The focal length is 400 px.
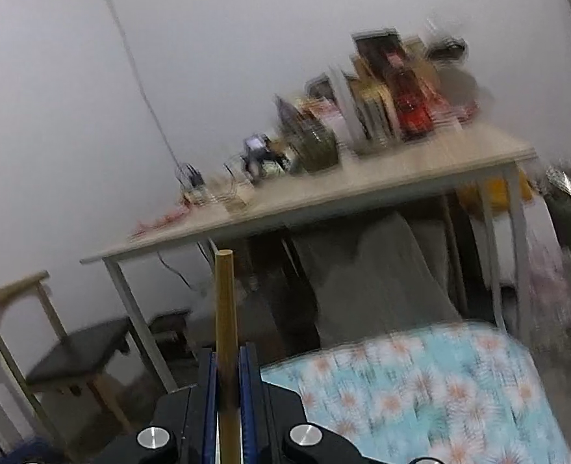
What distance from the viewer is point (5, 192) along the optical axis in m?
1.330

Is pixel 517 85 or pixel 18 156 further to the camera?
pixel 517 85

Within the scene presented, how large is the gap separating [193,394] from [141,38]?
2623mm

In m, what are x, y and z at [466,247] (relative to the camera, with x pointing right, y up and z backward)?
(0.764, -0.054, -1.557)

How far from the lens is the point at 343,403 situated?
0.524 m

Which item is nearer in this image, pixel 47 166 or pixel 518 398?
pixel 518 398

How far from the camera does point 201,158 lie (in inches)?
93.43

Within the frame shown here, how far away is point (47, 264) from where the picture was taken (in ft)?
4.788

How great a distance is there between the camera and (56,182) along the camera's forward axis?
62.53 inches

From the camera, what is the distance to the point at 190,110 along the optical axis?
229.2cm

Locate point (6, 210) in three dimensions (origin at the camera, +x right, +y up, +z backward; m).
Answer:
(-1.106, 0.109, -1.323)

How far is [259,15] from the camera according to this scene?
1.988 metres

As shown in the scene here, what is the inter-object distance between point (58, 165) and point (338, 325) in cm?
140.9

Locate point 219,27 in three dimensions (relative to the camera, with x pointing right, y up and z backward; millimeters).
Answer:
(-337, 1183, -2071)

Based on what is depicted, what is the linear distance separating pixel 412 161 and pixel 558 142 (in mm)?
1505

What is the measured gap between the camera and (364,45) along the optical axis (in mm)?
1545

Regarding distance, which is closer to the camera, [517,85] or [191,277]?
[517,85]

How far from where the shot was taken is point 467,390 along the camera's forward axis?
0.459 metres

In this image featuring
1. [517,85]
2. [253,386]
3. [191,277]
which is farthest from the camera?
[191,277]

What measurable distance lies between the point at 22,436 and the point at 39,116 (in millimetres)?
1425

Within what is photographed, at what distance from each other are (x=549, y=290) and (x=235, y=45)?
6.424ft

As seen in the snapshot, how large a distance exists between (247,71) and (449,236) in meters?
1.409

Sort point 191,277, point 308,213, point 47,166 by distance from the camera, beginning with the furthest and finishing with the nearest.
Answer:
1. point 191,277
2. point 47,166
3. point 308,213
